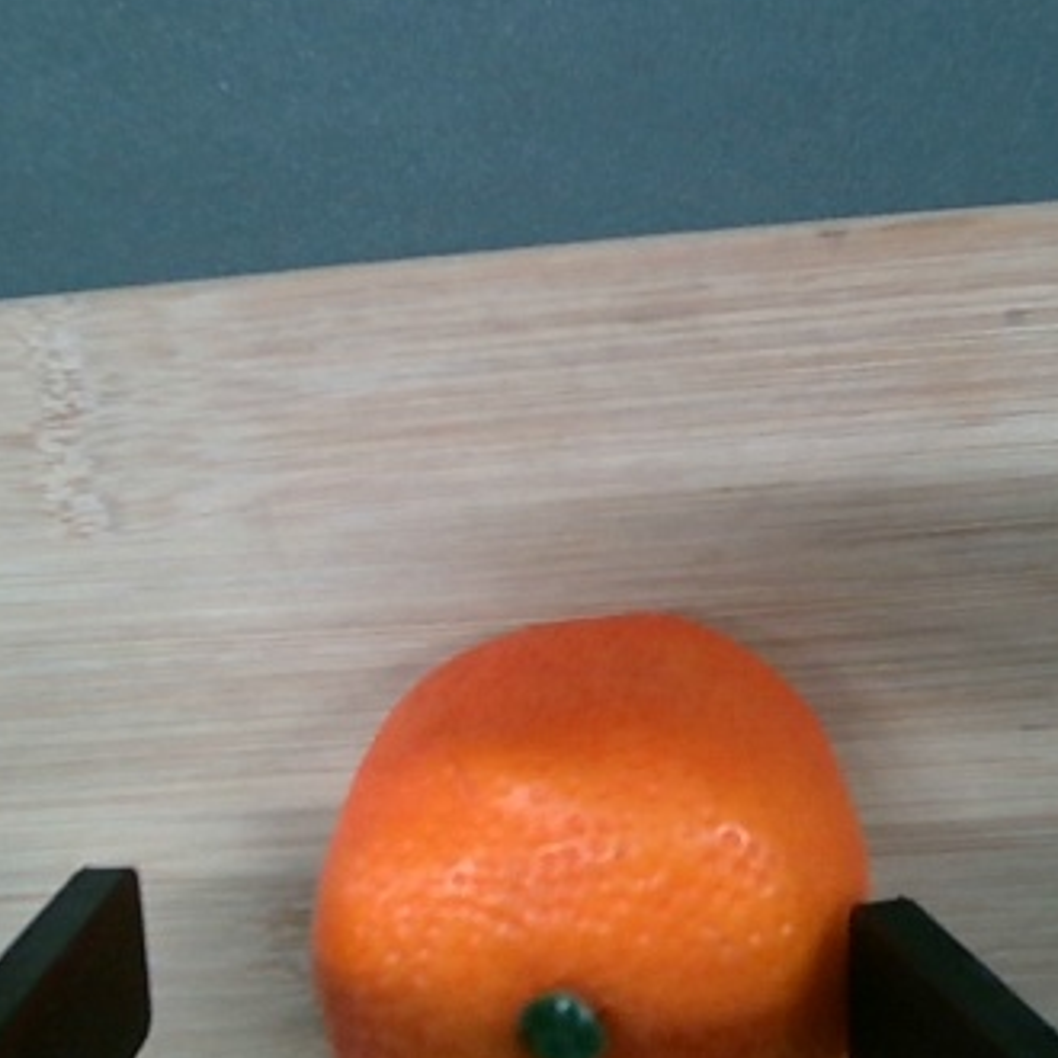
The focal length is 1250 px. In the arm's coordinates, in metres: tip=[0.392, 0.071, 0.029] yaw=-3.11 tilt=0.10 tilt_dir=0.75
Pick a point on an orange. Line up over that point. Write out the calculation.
Orange: at (588, 905)
Where the gripper would land: (511, 945)
Offset right in the picture ≈ 0.013 m
Offset up in the picture ≈ 0.023 m
Picture right, in the arm's axes = (cos(yaw), sin(yaw)) = (cos(-3.11), sin(-3.11)) = (-1.000, -0.032)
Picture up, in the arm's axes = (-sin(yaw), cos(yaw)) = (0.032, -1.000)
Move = offset right × picture right + offset up × picture up = 0.013 × (-1.000, -0.032) + 0.023 × (0.032, -1.000) = (-0.012, -0.023) m
New position = tip + move = (0.392, 0.071) + (-0.012, -0.023) = (0.380, 0.048) m
Distance to move = √((-0.012)² + (-0.023)²) = 0.026 m
Lined up already (within 0.02 m)? 0.026 ≥ 0.02, so no
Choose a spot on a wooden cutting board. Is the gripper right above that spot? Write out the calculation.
Wooden cutting board: at (838, 463)
Where the gripper would land: (511, 945)
Offset right in the picture ≈ 0.045 m
Offset up in the picture ≈ 0.061 m
Picture right, in the arm's axes = (cos(yaw), sin(yaw)) = (cos(-3.11), sin(-3.11)) = (-1.000, -0.032)
Picture up, in the arm's axes = (-sin(yaw), cos(yaw)) = (0.032, -1.000)
Move = offset right × picture right + offset up × picture up = 0.045 × (-1.000, -0.032) + 0.061 × (0.032, -1.000) = (-0.043, -0.062) m
New position = tip + move = (0.392, 0.071) + (-0.043, -0.062) = (0.349, 0.009) m
Distance to move = √((-0.043)² + (-0.062)²) = 0.075 m
Lined up (within 0.02 m)? 0.075 ≥ 0.02, so no
